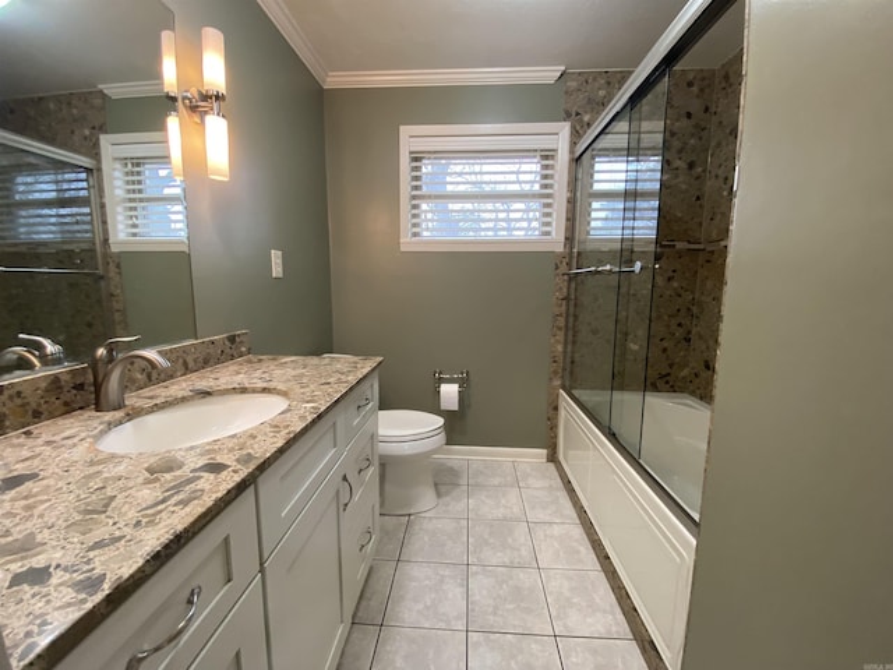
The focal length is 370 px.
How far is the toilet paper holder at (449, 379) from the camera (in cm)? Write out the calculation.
Endpoints: (434, 380), (469, 379)
Actual size ≈ 23.2 cm
Size in the image = √((469 - 434)² + (380 - 379)²) = 35 px
Distance = focal length × actual size / size in the image = 370 × 23.2 / 35 = 245.3 cm
